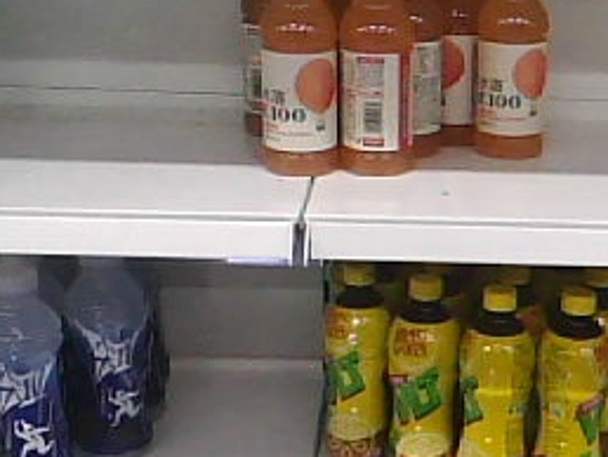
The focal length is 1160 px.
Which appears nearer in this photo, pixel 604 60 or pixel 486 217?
pixel 486 217

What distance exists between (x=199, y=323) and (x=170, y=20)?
1.110 feet

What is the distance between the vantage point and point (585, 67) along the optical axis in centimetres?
118.7

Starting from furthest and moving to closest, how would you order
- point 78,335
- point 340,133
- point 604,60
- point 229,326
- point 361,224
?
point 229,326 → point 604,60 → point 78,335 → point 340,133 → point 361,224

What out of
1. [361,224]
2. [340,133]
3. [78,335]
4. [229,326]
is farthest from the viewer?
[229,326]

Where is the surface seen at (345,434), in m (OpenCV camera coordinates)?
(0.037, 0.195, 1.094)

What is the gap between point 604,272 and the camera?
1.015 meters

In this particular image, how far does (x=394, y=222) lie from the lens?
2.940 feet

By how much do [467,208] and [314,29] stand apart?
0.639 ft

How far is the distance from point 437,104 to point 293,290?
0.342 m

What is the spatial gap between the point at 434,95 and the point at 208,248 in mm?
269

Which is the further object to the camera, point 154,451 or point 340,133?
point 154,451

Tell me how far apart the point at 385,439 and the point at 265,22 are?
40.2 cm

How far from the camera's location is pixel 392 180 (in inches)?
39.09

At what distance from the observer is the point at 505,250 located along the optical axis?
889mm

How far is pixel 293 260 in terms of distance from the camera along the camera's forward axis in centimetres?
90.4

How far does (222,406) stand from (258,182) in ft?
1.125

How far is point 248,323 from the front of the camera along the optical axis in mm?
1330

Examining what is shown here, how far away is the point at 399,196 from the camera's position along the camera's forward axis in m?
0.952

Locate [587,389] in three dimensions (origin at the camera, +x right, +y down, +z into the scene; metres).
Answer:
(0.244, 0.140, 0.986)

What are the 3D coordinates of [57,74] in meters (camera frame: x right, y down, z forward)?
(-0.244, -0.154, 1.236)

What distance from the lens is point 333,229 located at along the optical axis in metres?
0.900
